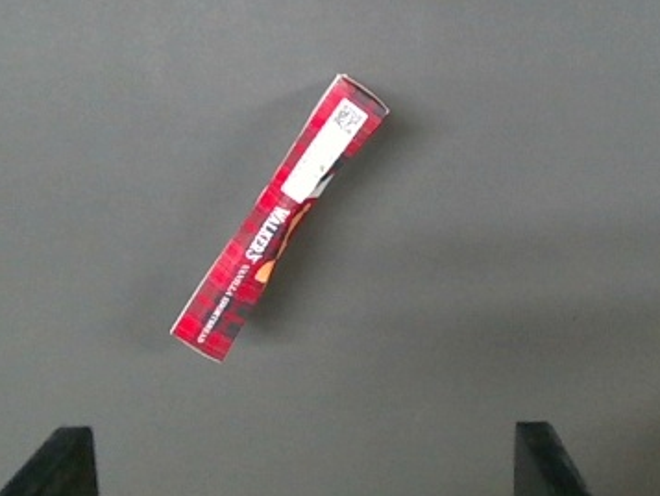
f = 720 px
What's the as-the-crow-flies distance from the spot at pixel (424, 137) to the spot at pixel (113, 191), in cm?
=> 24.8 cm
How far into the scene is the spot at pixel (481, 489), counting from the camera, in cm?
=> 62.1 cm
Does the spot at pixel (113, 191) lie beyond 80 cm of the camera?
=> No
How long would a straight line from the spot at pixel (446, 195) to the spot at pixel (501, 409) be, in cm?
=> 19.0 cm
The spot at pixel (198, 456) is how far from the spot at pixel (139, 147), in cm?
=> 26.1 cm
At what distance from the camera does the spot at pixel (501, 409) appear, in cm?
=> 60.8 cm
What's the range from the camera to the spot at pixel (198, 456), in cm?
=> 61.6 cm
